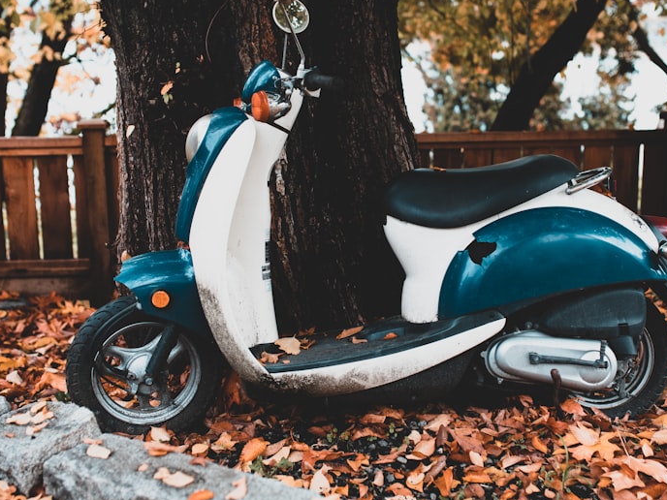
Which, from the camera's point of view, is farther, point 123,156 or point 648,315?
point 123,156

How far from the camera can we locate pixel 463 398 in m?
2.97

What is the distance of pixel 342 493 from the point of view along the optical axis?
2329 mm

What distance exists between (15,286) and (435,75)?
9616 mm

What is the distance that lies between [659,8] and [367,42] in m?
7.10

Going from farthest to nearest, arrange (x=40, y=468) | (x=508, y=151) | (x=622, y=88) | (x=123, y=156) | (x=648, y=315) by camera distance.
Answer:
(x=622, y=88) → (x=508, y=151) → (x=123, y=156) → (x=648, y=315) → (x=40, y=468)

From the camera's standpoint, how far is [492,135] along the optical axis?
5.16 meters

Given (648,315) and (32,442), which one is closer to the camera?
(32,442)

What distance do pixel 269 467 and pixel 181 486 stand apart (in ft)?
1.57

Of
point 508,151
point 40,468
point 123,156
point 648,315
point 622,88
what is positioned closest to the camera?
point 40,468

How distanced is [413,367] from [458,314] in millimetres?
256

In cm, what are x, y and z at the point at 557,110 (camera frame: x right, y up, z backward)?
(340, 211, -1107)

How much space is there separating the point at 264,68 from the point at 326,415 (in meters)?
1.33

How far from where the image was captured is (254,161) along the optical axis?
2.58 meters

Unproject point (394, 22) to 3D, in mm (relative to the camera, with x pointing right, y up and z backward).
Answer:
(274, 1027, -3307)

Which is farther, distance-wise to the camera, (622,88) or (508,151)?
(622,88)

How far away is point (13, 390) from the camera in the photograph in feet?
11.2

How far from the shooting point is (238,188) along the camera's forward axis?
250 cm

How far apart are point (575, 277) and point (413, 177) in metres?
0.70

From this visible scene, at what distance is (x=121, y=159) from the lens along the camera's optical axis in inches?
132

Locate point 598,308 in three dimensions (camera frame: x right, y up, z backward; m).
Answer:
(0.96, -0.21, -2.67)

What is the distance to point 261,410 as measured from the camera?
2934 millimetres

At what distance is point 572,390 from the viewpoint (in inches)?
109
